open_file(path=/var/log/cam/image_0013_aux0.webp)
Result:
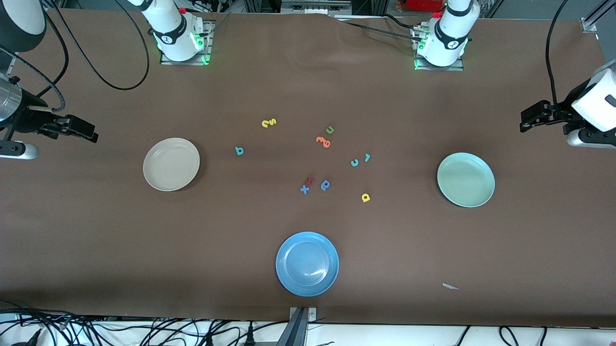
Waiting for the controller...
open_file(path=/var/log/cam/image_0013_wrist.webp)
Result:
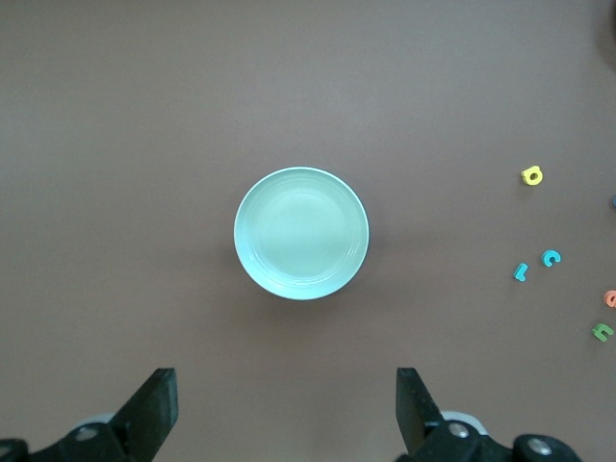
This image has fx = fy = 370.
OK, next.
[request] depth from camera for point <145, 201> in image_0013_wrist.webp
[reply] 57.0 centimetres.
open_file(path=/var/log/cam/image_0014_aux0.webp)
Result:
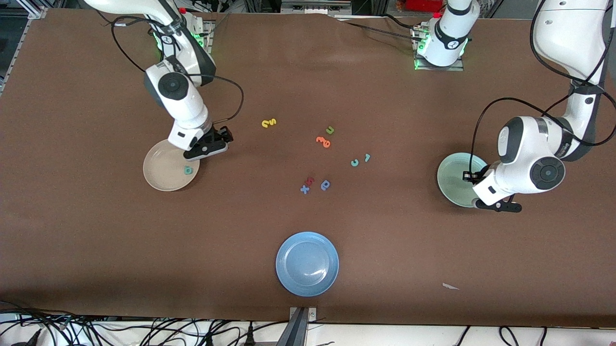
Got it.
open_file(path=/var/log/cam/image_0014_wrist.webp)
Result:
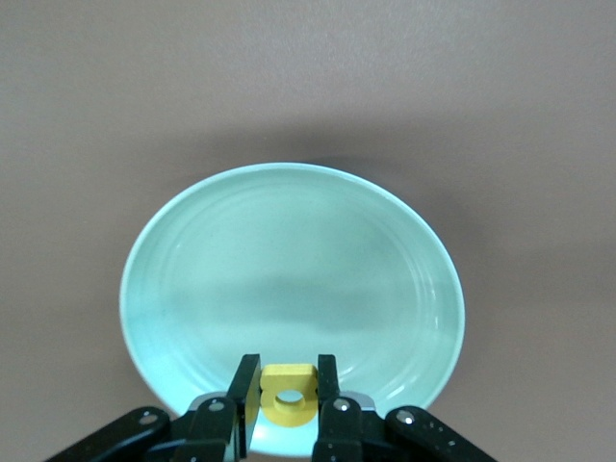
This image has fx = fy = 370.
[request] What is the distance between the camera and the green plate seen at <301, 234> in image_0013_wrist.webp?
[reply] 56.8 centimetres.
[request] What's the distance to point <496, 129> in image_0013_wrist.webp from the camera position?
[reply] 53.8 centimetres.
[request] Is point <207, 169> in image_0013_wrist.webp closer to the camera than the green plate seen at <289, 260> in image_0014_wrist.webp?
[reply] Nope.
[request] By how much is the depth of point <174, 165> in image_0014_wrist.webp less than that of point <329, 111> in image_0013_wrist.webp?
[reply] 33.0 centimetres.
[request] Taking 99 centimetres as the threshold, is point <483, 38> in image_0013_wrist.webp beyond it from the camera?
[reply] Nope.
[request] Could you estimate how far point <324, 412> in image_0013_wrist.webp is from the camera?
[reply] 62.4 centimetres.
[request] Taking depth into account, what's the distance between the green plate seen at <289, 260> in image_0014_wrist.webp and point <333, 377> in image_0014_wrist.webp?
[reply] 9.5 centimetres.
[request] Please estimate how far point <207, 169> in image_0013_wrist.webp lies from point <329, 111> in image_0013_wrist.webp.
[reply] 20.0 centimetres.
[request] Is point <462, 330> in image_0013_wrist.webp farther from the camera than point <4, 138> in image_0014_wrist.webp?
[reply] Yep.
